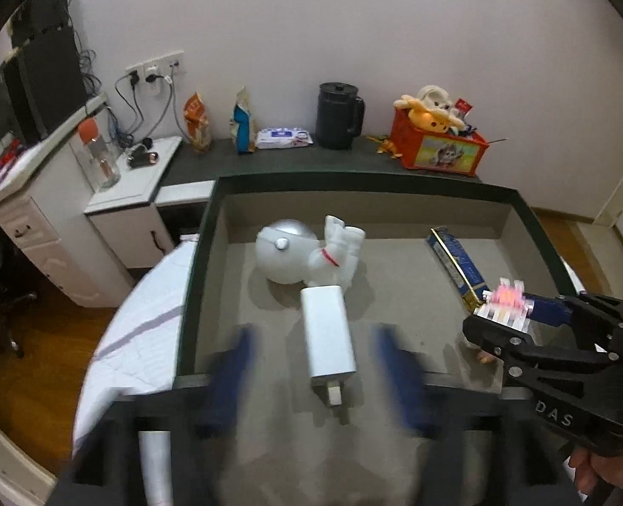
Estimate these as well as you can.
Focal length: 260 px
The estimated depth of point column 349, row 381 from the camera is 6 inches.
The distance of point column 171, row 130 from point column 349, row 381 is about 42 inches.
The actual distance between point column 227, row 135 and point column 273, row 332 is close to 38 inches.
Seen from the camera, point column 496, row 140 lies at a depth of 38 inches.
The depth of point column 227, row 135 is 36 inches.
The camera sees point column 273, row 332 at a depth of 7 inches.
